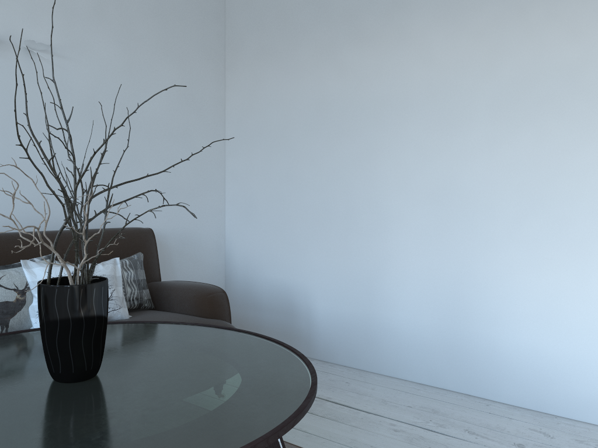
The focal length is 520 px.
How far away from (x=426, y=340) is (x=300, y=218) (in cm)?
106

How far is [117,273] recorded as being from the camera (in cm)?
241

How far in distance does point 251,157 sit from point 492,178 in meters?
1.60

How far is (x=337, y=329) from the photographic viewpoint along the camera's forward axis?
3136 mm

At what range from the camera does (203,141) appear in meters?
3.47

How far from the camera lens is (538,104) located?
2.41 m

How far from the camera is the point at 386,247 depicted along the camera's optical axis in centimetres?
291

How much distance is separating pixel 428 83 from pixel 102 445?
234 cm

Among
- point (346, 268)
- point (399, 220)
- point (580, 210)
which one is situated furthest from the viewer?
point (346, 268)

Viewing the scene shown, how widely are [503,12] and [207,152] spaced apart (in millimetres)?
1964

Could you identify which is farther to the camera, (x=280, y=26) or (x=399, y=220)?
(x=280, y=26)

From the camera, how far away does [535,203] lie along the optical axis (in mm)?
2434

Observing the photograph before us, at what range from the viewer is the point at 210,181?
11.6 feet

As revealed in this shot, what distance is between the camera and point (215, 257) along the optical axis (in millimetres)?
3603

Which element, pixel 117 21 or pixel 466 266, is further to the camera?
pixel 117 21

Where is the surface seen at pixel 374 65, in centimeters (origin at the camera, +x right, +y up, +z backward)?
(42, 94, -291)

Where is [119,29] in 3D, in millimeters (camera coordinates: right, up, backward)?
(-1015, 1155, -2928)

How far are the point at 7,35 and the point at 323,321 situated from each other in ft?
7.41

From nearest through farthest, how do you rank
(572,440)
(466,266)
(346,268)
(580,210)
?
(572,440), (580,210), (466,266), (346,268)

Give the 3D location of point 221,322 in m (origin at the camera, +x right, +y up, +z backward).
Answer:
(-0.36, -0.42, -2.44)

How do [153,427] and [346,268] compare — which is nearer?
[153,427]

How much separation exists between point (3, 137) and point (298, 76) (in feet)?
5.52

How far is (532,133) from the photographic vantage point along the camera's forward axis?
2.43 m
